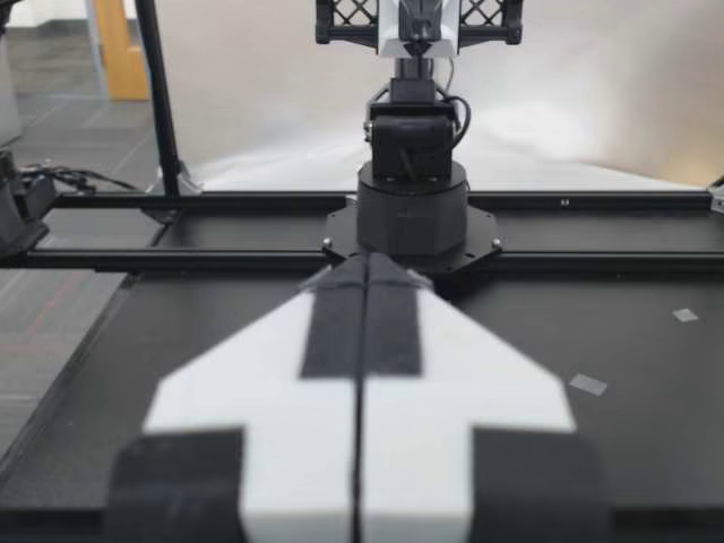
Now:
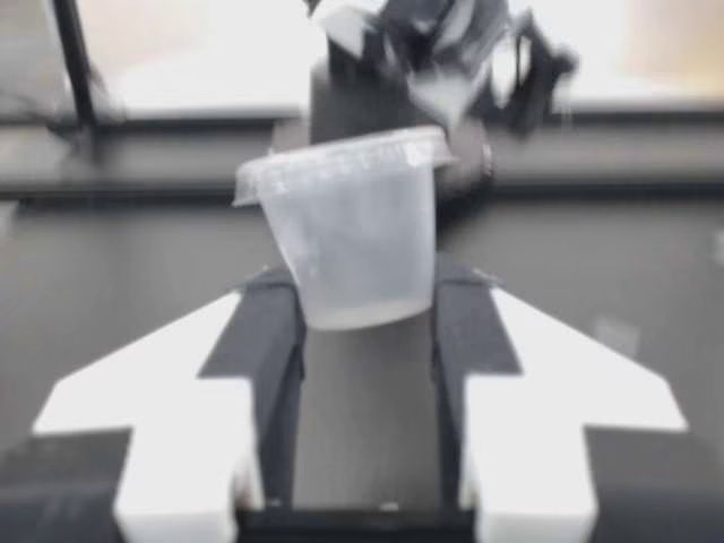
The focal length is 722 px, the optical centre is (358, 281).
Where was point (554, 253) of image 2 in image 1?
[548, 321]
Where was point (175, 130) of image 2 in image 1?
[245, 210]
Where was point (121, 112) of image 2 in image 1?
[200, 192]
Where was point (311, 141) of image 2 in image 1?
[359, 229]
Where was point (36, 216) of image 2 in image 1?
[143, 284]
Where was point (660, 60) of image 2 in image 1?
[648, 152]
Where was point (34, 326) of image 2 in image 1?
[155, 373]
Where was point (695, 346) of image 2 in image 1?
[648, 397]
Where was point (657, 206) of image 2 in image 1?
[633, 282]
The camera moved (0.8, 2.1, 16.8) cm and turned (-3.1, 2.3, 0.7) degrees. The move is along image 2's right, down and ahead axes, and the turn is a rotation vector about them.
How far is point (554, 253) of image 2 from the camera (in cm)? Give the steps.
Same point in image 1: (548, 321)
Lens distortion: small
Without the rotation = (548, 321) rotated by (3.1, -2.3, -0.7) degrees = (517, 280)
Parallax in x = 517 - 554 = -37 px
Pixels from centre = 517 - 358 = 159 px
Depth = (focal length · move right - pixels from centre · move ahead) / parallax = (722 · 0.8 - 159 · 16.8) / (-37) = (577.6 - 2671.2) / (-37) = -2093.6 / (-37) = 56.6 cm
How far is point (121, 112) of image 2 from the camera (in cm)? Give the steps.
Same point in image 1: (200, 192)
Lens distortion: small
Without the rotation = (200, 192) rotated by (3.1, -2.3, -0.7) degrees = (167, 153)
Parallax in x = 167 - 121 = 46 px
Pixels from centre = 167 - 358 = -191 px
Depth = (focal length · move right - pixels from centre · move ahead) / parallax = (722 · 0.8 - (-191) · 16.8) / 46 = (577.6 - (-3208.8)) / 46 = 3786.4 / 46 = 82.3 cm
